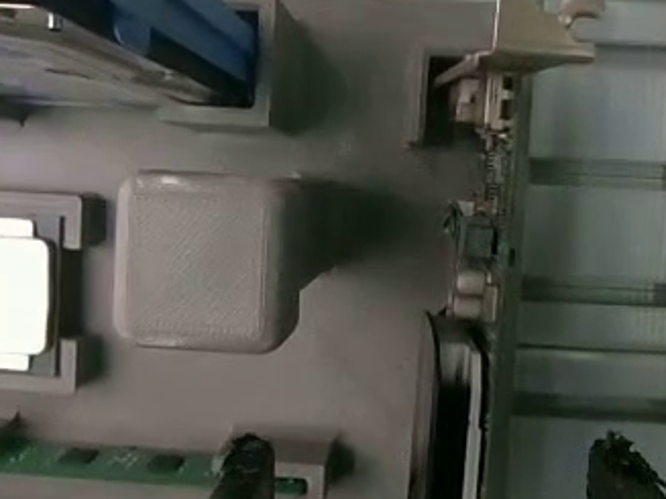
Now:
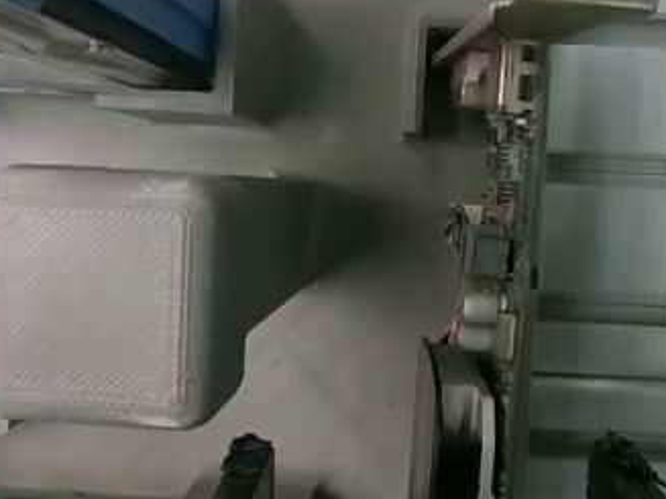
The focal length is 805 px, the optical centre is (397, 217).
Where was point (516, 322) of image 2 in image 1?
[498, 292]
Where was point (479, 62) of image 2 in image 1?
[470, 87]
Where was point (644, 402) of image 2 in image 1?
[612, 369]
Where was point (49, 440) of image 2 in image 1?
[107, 401]
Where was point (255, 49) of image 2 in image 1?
[286, 72]
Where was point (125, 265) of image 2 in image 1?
[224, 238]
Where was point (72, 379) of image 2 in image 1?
[187, 316]
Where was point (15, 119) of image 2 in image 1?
[79, 127]
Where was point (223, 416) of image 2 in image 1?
[254, 380]
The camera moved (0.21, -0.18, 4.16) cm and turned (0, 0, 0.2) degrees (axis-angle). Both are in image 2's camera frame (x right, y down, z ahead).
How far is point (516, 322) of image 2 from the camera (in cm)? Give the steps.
Match in image 1: (498, 292)
Lens distortion: small
Corrected for the turn = (498, 292) rotated by (0, 0, -0.2) degrees = (498, 292)
Parallax in y = 292 − 322 = -30 px
Pixels from centre = 292 − 217 = 75 px
Depth = (focal length × move down − pixels from centre × move ahead) / parallax = (805 × (-0.18) − 75 × 4.16) / (-30) = (-144.9 − 312) / (-30) = -456.9 / (-30) = 15.2 cm
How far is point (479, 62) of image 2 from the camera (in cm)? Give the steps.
Match in image 1: (470, 87)
Lens distortion: small
Corrected for the turn = (470, 87) rotated by (0, 0, -0.2) degrees = (470, 87)
Parallax in y = 87 − 62 = 25 px
Pixels from centre = 87 − 217 = -130 px
Depth = (focal length × move down − pixels from centre × move ahead) / parallax = (805 × (-0.18) − (-130) × 4.16) / 25 = (-144.9 − (-540.8)) / 25 = 395.9 / 25 = 15.8 cm
